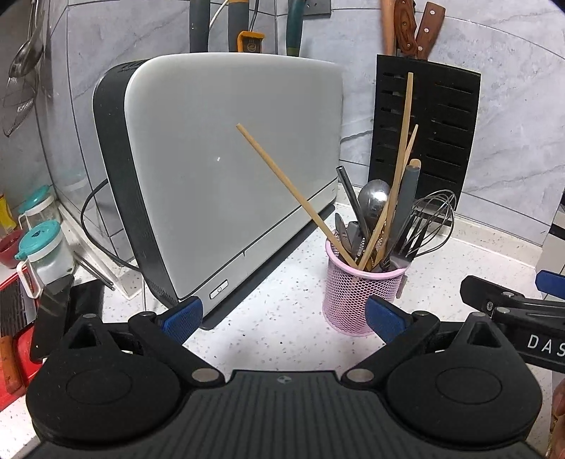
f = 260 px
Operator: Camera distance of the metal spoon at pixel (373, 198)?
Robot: 25.7 centimetres, roughly.
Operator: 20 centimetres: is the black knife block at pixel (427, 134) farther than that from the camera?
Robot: Yes
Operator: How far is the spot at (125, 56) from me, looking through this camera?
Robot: The spot at (125, 56) sits about 21.8 centimetres away.
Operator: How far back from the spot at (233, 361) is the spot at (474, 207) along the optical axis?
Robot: About 13.1 centimetres further away.
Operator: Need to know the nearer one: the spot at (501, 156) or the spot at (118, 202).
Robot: It looks like the spot at (118, 202) is nearer.
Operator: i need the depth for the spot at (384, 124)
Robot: Depth: 36.8 centimetres.
